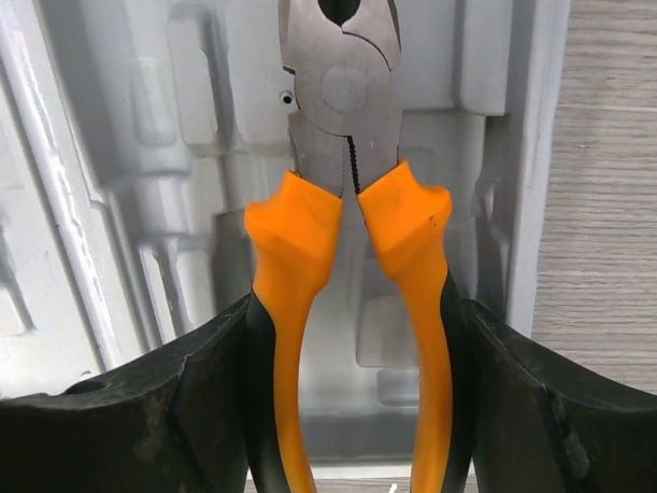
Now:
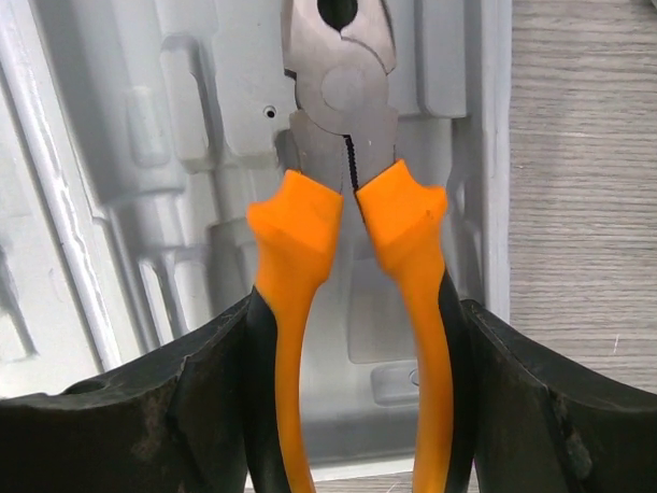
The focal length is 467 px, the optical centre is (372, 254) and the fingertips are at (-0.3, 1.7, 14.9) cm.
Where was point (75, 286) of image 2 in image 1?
[72, 271]
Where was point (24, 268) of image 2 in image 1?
[22, 242]
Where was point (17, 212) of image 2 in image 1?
[14, 184]
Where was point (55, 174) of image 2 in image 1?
[50, 152]
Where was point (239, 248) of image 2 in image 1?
[245, 239]
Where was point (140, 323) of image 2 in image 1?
[139, 311]
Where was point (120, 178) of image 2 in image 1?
[121, 157]
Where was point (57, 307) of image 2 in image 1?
[54, 288]
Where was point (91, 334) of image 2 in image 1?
[88, 319]
